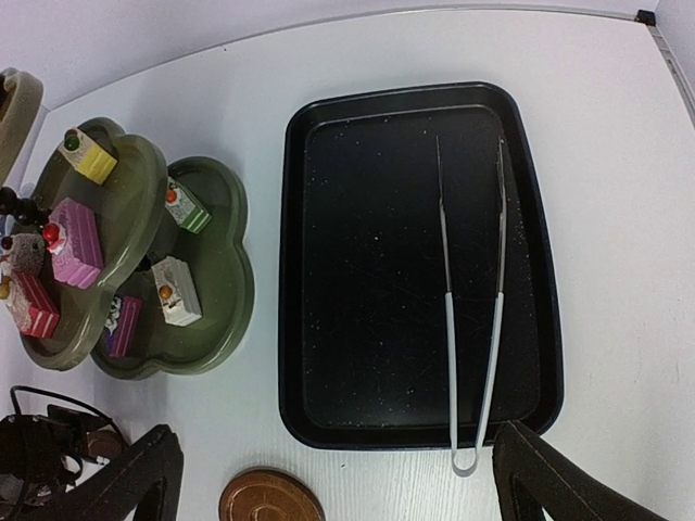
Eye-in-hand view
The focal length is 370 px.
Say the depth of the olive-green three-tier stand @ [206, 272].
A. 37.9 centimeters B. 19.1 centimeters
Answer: A. 37.9 centimeters
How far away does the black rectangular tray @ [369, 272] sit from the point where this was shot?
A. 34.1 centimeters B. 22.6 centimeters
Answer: A. 34.1 centimeters
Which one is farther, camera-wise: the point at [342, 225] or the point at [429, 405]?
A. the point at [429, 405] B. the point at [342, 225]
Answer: B. the point at [342, 225]
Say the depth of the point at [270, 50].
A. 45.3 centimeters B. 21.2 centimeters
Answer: A. 45.3 centimeters
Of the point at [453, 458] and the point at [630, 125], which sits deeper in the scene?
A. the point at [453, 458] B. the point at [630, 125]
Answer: B. the point at [630, 125]
